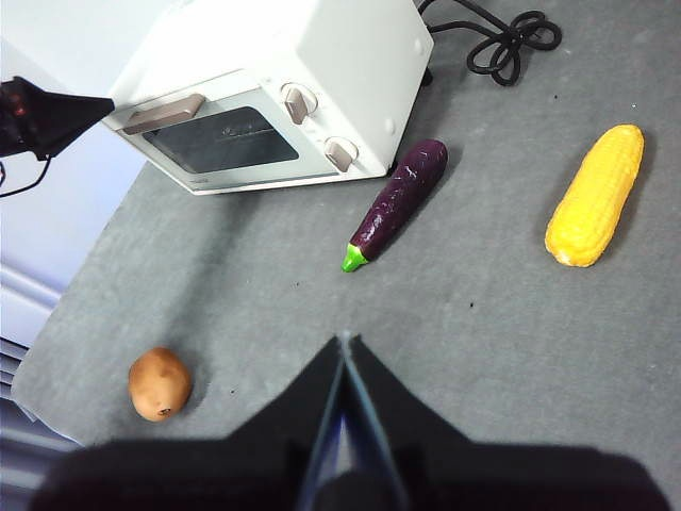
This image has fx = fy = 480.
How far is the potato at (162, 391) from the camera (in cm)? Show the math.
Actual size ≈ 7.7 cm
Edges: (137, 359), (179, 411)
Size in the image = √((179 - 137)² + (411 - 359)²) = 67 px
Distance from the camera = focal length × actual size / size in the image = 480 × 7.7 / 67 = 55.2 cm
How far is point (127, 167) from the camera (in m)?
1.465
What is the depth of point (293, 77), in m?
0.429
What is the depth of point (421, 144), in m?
0.504
